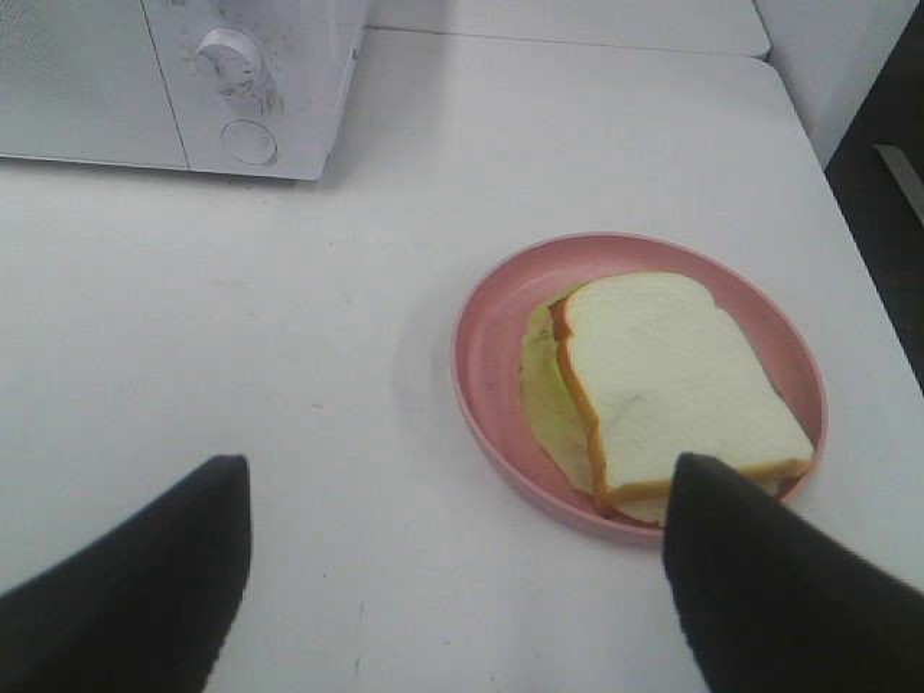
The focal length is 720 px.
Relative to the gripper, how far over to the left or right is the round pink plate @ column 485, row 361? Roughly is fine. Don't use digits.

Two centimetres right.

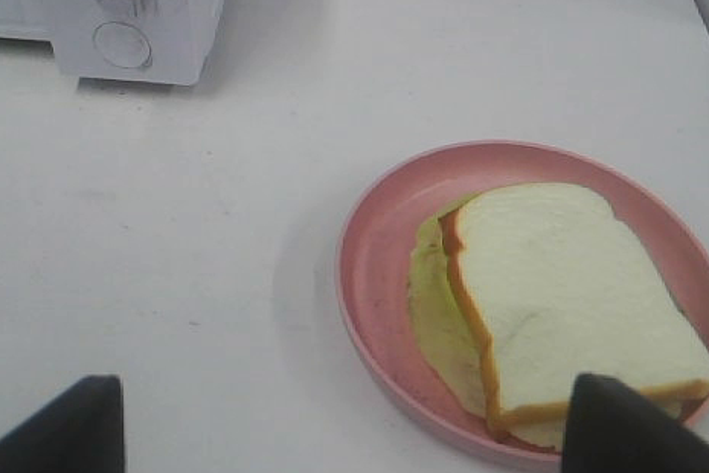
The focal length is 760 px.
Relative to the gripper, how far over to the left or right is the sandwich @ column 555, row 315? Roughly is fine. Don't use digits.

Eleven centimetres right.

